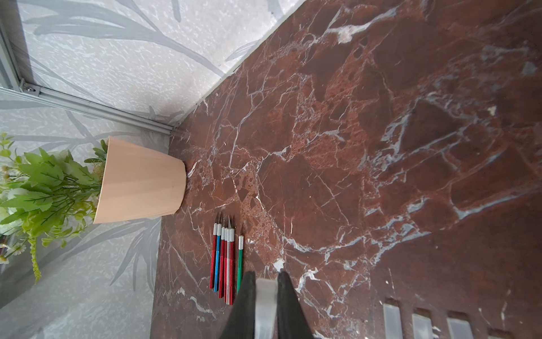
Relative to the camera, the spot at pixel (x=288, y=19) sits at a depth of 12.7 inches.
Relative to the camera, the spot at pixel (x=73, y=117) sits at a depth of 23.2 inches.
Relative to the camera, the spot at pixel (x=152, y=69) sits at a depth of 19.2 inches.
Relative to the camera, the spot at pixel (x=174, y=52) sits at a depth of 17.4 inches.
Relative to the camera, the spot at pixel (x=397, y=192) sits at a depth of 7.0 inches.
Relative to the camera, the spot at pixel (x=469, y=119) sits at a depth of 5.9 inches.
